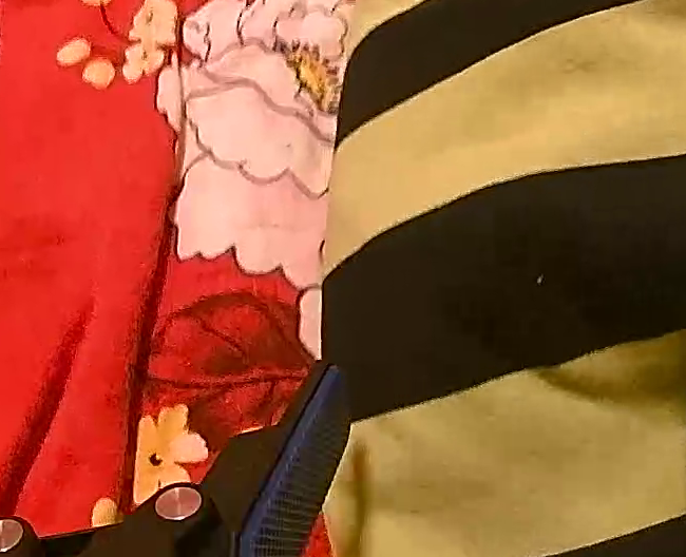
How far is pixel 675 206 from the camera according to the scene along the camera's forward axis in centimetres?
11.1

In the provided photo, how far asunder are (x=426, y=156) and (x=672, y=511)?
0.321 feet

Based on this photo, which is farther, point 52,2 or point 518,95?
point 52,2

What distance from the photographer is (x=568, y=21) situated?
137 millimetres

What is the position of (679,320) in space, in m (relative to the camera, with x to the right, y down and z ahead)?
(0.061, 0.009, 0.108)

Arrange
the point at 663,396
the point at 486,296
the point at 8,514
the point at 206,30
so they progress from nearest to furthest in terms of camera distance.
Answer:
the point at 663,396
the point at 486,296
the point at 8,514
the point at 206,30

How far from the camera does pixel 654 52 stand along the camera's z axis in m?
0.122

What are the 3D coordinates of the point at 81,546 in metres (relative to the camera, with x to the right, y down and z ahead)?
(-0.040, 0.038, 0.083)

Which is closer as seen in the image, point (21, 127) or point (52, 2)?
point (21, 127)

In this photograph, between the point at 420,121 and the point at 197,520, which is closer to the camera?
the point at 197,520

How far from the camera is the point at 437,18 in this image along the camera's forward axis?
0.168 meters

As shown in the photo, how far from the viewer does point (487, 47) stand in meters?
0.152

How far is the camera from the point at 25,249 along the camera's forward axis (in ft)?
0.666

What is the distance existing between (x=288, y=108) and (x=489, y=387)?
0.141 meters

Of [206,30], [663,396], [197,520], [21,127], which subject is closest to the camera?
[197,520]

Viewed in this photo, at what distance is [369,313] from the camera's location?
150 mm

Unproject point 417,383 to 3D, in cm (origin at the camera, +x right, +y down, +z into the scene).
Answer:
(1.5, 2.2, 13.7)

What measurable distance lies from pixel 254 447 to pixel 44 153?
0.559 feet

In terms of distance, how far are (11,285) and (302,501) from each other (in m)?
0.147

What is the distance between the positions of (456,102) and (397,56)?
0.105 ft

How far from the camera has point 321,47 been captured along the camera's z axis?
24.3 centimetres

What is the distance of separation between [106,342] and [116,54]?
0.122 m

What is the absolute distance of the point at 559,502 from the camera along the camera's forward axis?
0.382 feet
